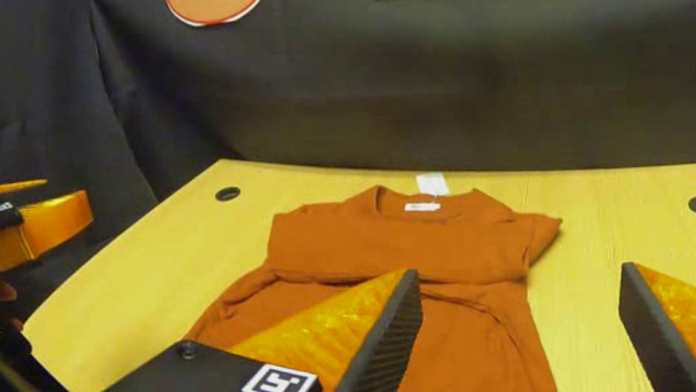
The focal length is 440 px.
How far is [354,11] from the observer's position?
0.62 m

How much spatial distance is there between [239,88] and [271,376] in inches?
31.34

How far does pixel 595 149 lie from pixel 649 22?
272mm

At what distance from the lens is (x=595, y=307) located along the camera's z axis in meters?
0.42

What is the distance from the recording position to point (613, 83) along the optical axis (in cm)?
53.0

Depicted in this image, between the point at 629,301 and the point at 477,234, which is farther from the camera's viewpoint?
the point at 477,234

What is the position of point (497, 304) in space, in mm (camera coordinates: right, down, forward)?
(156, 144, 453)

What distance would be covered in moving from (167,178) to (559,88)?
0.90 m

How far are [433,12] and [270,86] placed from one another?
35.4 centimetres

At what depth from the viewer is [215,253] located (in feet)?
2.31

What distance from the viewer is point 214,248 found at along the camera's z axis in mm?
722

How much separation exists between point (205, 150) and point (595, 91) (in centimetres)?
85.1

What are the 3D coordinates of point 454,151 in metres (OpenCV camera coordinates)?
(0.193, -0.090, 0.751)

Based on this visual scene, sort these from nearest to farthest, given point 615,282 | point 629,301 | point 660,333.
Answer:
point 660,333 → point 629,301 → point 615,282

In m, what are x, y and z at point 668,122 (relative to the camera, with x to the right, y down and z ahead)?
(0.514, -0.118, 0.541)

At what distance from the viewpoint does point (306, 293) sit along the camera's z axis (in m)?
0.56

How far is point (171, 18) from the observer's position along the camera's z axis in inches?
30.38

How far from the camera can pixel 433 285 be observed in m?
0.50

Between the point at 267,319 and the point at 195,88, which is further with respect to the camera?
the point at 195,88

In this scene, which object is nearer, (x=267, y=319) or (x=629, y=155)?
(x=267, y=319)

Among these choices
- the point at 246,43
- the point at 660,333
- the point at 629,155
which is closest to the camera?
the point at 660,333

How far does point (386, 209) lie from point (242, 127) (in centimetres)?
39.5

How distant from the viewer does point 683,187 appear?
53.6 cm
